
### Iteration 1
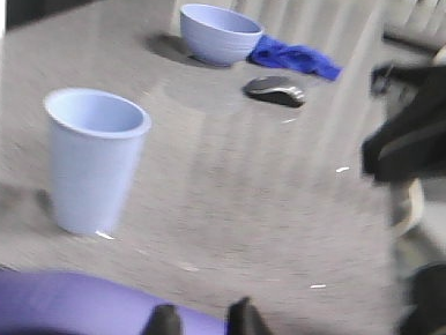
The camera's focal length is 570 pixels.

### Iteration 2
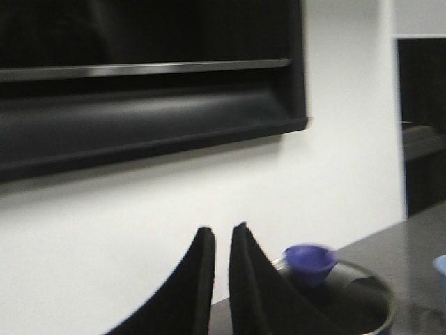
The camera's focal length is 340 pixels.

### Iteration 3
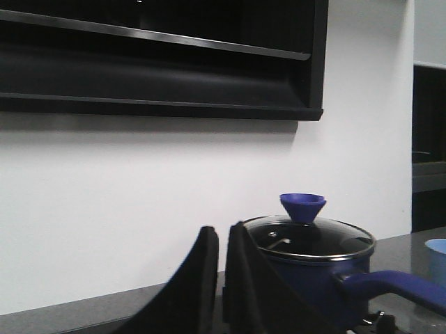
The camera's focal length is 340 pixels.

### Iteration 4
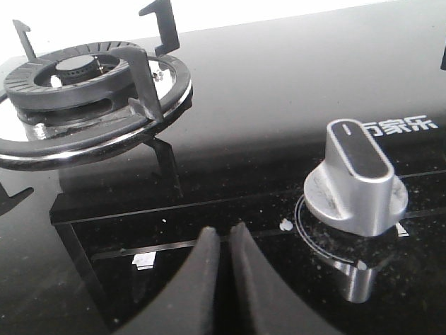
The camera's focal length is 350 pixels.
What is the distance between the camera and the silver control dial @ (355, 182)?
12.5 cm

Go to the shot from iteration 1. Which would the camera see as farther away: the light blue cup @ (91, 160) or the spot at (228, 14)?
the spot at (228, 14)

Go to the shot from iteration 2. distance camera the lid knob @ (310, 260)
39.4 cm

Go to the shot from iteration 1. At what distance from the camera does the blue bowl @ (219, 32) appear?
95.4 cm

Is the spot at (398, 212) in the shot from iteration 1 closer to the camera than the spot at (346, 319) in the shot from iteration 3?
no

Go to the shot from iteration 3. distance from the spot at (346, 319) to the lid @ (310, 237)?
9.2 cm

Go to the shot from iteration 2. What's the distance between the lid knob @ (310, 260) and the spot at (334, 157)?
42.6 cm

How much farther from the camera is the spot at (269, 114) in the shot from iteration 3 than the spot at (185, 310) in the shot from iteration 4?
56.7 cm

